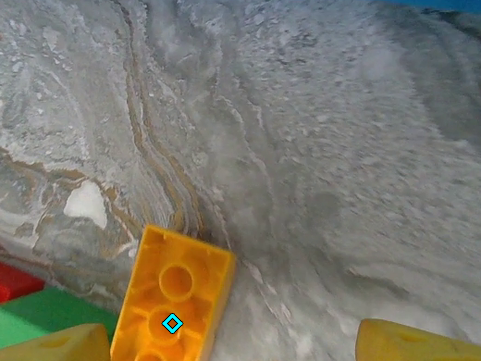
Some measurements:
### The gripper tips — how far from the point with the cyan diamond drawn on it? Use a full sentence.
The point with the cyan diamond drawn on it lies roughly 4.1 cm from the fingertips.

